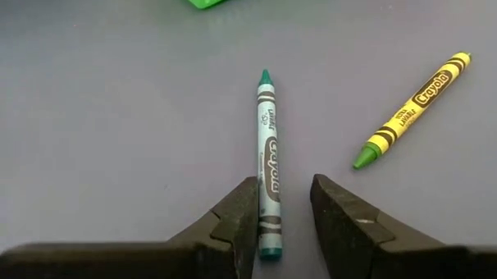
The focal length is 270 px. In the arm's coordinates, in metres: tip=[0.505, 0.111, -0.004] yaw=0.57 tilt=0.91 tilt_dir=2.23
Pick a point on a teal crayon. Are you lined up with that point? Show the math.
Teal crayon: at (267, 156)
Where the gripper would land if lowered straight down: (287, 191)
Error right in the picture ≈ -0.007 m
Error up in the picture ≈ 0.013 m
Picture right, in the arm's axes = (cos(yaw), sin(yaw)) = (cos(0.57), sin(0.57)) = (0.842, 0.540)
Picture up, in the arm's axes = (-sin(yaw), cos(yaw)) = (-0.540, 0.842)
Move = error right × picture right + error up × picture up = -0.007 × (0.842, 0.540) + 0.013 × (-0.540, 0.842) = (-0.013, 0.007) m
Target = tip + move = (0.505, 0.111) + (-0.013, 0.007) = (0.492, 0.118) m
Distance to move = √((-0.013)² + 0.007²) = 0.015 m
Lined up (within 0.02 m)? 0.015 < 0.02, so yes
